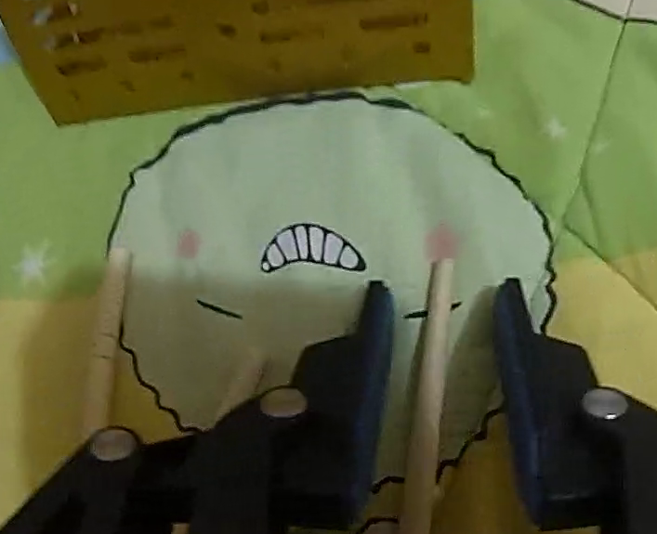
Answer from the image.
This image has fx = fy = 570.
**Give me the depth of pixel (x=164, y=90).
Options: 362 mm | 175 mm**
175 mm

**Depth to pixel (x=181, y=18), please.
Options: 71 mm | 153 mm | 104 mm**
153 mm

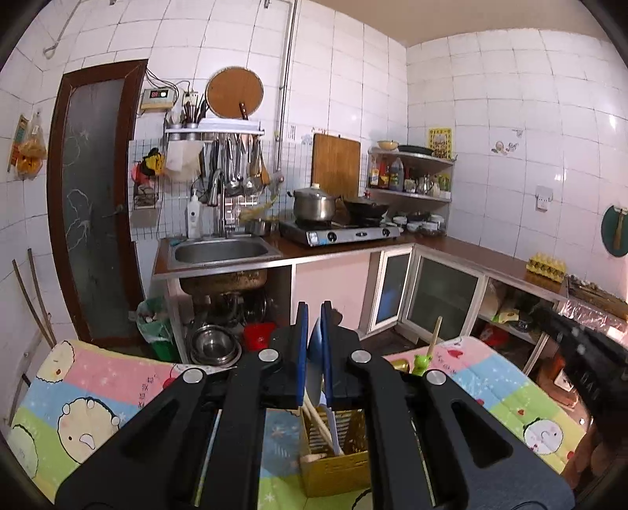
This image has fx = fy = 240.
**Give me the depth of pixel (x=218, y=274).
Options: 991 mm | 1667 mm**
991 mm

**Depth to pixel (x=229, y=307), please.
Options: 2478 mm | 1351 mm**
1351 mm

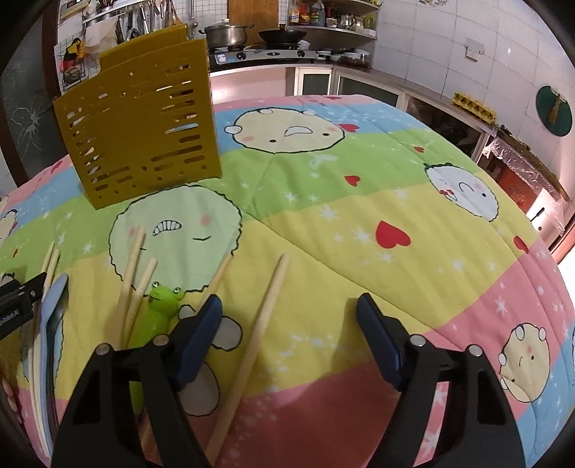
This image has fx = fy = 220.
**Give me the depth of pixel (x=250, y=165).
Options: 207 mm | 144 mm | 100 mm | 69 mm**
207 mm

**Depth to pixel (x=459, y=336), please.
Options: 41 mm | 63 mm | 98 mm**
98 mm

